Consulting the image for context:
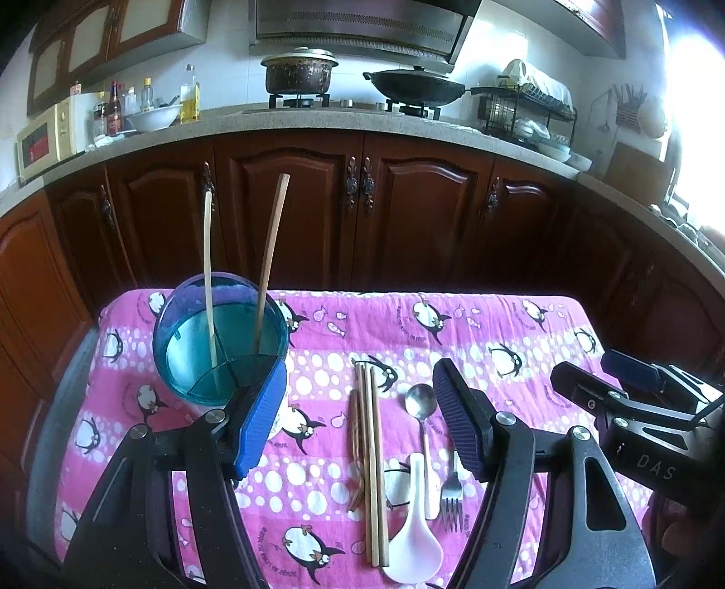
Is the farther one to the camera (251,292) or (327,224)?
(327,224)

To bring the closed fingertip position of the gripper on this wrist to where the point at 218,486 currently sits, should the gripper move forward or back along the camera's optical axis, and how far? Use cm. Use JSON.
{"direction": "back", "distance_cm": 7.9}

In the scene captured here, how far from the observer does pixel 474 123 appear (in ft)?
3.550

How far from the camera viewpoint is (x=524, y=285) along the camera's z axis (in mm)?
1004

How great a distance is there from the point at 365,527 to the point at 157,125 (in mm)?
989

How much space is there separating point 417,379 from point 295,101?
89.3 centimetres

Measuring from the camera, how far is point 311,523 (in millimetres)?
187

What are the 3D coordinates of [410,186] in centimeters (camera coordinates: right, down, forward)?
(14.4, -30.6, 72.6)

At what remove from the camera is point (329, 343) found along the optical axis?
1.138ft

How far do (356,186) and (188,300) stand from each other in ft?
1.930

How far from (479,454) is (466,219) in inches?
33.31

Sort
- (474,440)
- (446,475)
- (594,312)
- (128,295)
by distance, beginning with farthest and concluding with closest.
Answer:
(594,312), (128,295), (446,475), (474,440)

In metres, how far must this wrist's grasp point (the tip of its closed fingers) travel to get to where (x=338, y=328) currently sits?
0.223

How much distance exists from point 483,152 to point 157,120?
0.955 m

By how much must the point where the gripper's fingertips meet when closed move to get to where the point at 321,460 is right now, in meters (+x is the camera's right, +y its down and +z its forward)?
(-0.037, 0.128, 0.112)

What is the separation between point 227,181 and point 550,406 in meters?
0.845

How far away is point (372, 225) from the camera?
2.592 feet

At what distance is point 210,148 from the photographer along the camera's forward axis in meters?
0.577

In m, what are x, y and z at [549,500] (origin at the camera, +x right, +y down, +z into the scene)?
(0.062, 0.066, 0.056)

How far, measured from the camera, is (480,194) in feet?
2.474

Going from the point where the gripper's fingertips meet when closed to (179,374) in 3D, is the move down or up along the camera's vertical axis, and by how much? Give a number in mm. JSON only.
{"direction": "down", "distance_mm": 32}

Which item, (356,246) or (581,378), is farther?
(356,246)

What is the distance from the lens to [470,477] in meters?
0.230

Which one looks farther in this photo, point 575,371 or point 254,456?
point 575,371

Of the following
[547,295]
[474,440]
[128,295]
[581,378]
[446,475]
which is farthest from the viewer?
[547,295]

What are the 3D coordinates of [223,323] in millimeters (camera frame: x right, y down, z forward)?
(-132, 27, 249)

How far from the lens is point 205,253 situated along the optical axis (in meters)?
0.224
